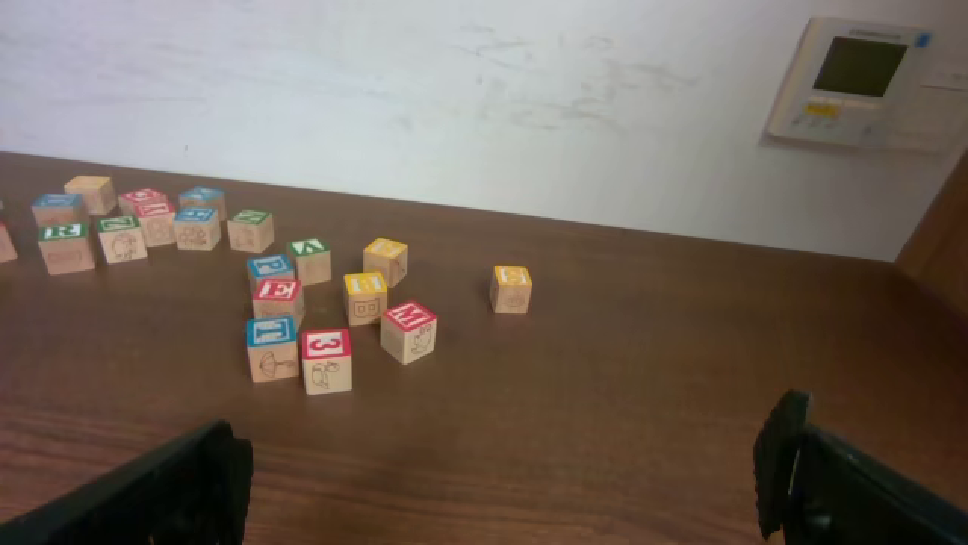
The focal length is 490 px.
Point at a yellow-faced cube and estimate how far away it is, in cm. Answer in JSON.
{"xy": [511, 285], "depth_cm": 42.0}
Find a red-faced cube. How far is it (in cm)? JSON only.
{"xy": [277, 297], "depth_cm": 36.2}
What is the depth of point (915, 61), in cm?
52.2
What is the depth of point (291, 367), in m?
0.329
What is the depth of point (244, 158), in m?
0.599
